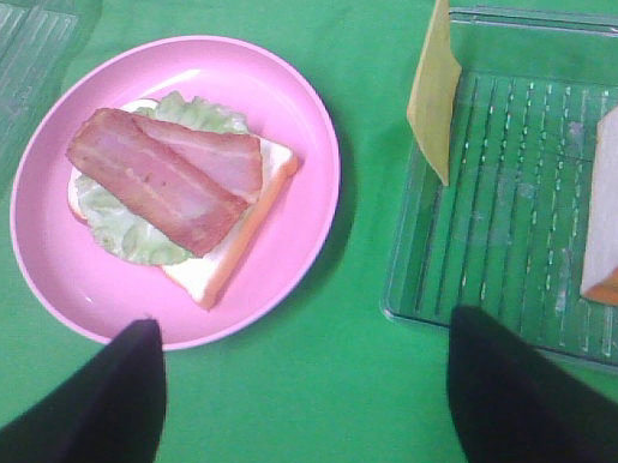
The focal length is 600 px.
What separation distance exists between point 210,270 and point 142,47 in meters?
0.170

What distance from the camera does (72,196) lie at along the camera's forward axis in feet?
1.262

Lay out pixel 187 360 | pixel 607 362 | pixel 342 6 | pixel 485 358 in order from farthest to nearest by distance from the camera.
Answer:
1. pixel 342 6
2. pixel 187 360
3. pixel 607 362
4. pixel 485 358

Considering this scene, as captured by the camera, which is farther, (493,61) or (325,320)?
(493,61)

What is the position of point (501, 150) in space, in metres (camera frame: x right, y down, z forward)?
(0.120, -0.051, 0.376)

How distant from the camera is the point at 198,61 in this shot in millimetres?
412

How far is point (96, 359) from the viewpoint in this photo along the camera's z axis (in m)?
0.098

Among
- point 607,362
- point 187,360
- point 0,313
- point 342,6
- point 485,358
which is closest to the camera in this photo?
point 485,358

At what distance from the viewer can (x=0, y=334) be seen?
14.91 inches

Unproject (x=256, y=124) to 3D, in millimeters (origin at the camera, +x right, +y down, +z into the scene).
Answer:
(-36, -73, 400)

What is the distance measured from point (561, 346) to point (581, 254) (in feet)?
0.174

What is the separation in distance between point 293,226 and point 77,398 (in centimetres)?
28.4

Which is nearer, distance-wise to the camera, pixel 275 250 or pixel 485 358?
pixel 485 358

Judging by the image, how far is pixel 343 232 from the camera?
37.0 centimetres

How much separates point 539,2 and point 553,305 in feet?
0.698

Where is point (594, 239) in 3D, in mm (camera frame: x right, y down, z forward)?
(152, 4, 325)

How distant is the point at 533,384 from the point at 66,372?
33.4 cm

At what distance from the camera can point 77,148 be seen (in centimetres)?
38.2

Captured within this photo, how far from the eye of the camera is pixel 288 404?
13.36 inches

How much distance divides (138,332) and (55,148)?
333mm

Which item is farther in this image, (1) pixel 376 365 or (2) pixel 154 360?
(1) pixel 376 365

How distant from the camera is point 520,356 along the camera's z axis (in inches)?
3.82

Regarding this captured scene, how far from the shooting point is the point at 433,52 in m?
0.333
